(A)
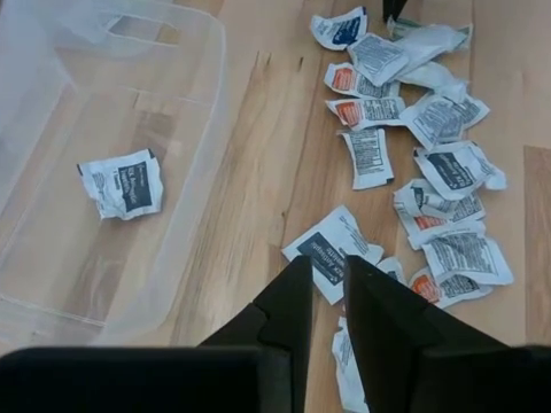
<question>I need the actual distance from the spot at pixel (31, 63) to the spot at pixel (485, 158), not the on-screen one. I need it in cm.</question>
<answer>Approximately 37 centimetres</answer>
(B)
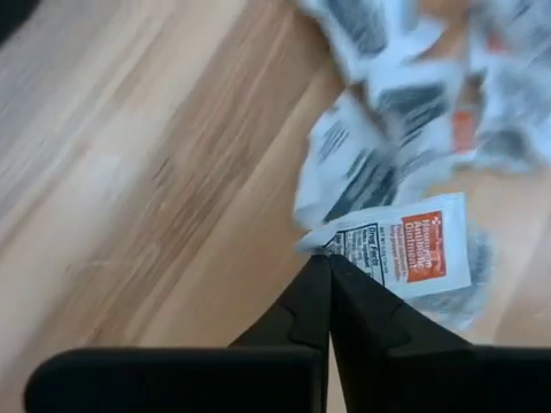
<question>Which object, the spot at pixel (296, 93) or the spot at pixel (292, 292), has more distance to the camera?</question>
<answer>The spot at pixel (296, 93)</answer>
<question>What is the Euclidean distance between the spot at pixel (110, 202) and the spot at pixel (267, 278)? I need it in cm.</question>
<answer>Approximately 6 centimetres</answer>
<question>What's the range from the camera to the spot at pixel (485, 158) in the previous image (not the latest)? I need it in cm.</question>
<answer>Approximately 26 centimetres</answer>
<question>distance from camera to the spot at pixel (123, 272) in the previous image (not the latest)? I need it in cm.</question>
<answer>Approximately 25 centimetres</answer>
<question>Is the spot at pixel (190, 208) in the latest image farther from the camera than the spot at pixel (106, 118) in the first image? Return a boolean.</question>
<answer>False</answer>
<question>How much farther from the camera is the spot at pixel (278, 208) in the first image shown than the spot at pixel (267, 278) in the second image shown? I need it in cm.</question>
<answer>13 centimetres</answer>
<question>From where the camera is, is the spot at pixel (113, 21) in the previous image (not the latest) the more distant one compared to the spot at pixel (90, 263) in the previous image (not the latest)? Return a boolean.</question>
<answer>True</answer>
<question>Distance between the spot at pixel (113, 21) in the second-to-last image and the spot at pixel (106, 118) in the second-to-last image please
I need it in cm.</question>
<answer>Approximately 10 centimetres</answer>
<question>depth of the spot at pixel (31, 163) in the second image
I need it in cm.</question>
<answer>Approximately 11 centimetres</answer>
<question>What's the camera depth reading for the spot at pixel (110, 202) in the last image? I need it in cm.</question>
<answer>Approximately 12 centimetres</answer>
